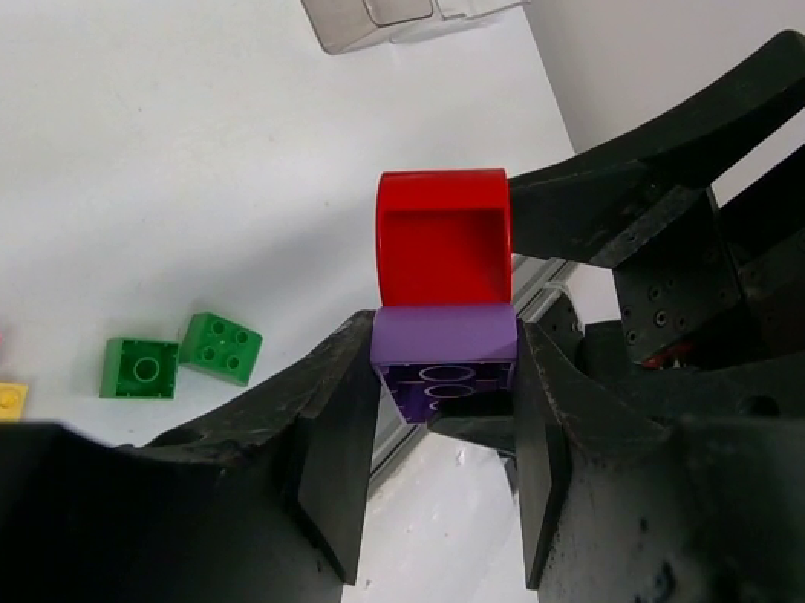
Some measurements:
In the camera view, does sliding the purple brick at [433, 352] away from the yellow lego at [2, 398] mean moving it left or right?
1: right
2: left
1
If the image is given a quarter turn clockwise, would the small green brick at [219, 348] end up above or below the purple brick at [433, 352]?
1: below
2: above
2
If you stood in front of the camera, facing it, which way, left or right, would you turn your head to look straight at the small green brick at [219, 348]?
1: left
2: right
2
